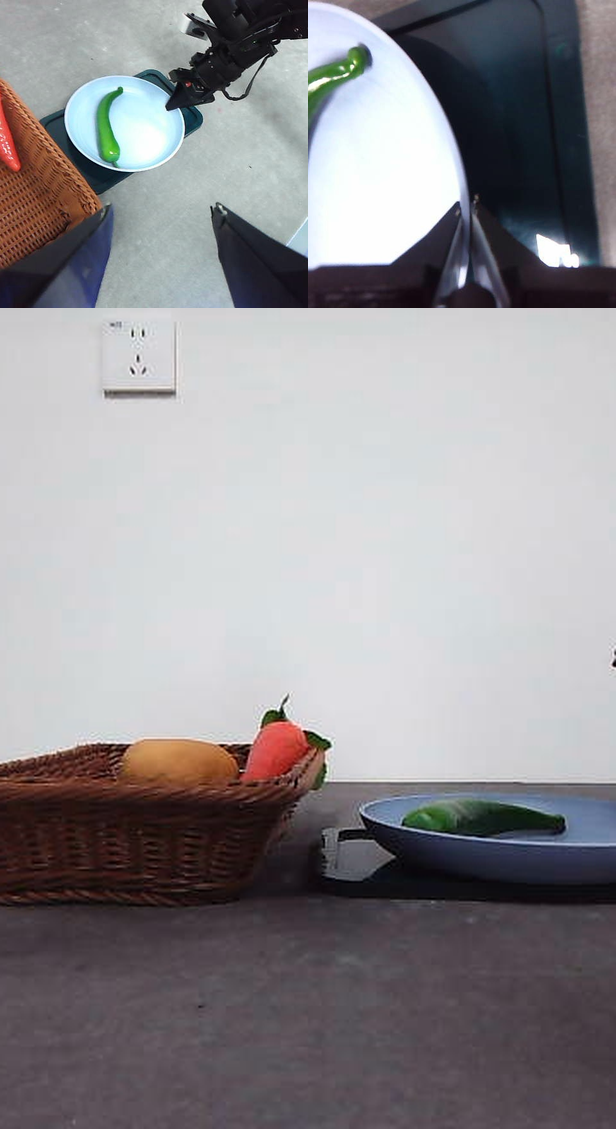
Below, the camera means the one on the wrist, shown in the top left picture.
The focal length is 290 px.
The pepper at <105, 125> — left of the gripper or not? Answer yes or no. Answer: Yes
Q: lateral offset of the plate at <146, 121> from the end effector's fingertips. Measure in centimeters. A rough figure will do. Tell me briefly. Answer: Approximately 3 cm to the left.
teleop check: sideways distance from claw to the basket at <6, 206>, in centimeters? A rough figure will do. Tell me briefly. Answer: Approximately 22 cm to the left.
